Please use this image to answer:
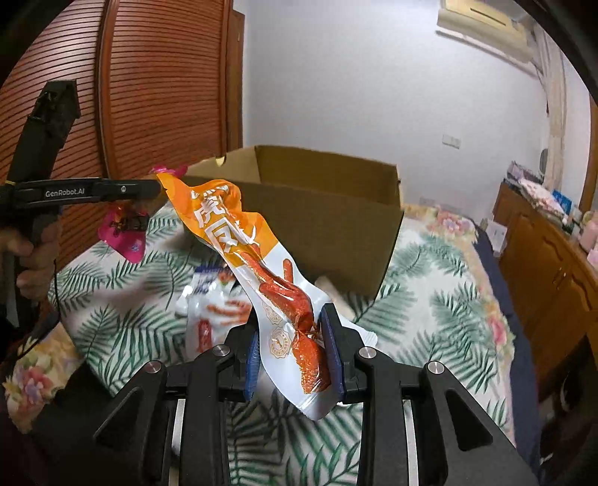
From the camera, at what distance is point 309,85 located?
1.670m

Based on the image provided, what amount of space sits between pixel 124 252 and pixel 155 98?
885mm

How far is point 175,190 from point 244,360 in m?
0.109

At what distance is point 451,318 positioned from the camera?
0.241 m

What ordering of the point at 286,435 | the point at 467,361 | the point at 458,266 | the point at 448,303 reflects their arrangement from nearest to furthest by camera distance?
the point at 286,435
the point at 467,361
the point at 448,303
the point at 458,266

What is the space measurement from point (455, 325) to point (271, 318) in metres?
0.266

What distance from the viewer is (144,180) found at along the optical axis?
0.164 meters

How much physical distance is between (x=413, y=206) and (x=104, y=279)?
53.32 inches

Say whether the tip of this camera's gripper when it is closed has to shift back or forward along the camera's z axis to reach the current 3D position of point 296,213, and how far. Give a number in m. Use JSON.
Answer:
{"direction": "forward", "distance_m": 0.120}

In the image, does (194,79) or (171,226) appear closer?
(171,226)

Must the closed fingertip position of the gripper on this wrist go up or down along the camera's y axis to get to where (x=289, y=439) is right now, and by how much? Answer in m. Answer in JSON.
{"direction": "down", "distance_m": 0.118}

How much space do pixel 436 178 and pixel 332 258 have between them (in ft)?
6.475

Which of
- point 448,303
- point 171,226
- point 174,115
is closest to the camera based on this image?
point 448,303

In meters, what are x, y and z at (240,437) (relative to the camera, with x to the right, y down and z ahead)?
(-0.042, 0.153, 0.135)

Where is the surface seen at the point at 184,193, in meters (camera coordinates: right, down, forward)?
(-0.068, -0.034, 0.130)

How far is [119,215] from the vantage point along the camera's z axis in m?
0.184

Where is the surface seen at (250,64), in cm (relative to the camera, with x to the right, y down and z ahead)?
(-41.7, -181.0, 170.8)

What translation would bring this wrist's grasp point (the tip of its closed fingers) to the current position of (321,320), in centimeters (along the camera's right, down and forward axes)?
(1.3, -0.1, -2.2)

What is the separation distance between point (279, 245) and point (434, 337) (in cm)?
22.2

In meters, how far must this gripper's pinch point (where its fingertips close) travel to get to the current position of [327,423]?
0.116

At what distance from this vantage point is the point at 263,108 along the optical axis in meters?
1.941

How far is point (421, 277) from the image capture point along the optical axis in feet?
1.020

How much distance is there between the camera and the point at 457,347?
203 millimetres

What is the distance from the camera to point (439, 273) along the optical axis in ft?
1.043

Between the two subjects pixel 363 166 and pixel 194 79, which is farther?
pixel 194 79

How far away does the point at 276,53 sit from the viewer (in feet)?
5.166

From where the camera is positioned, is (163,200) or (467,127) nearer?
(163,200)
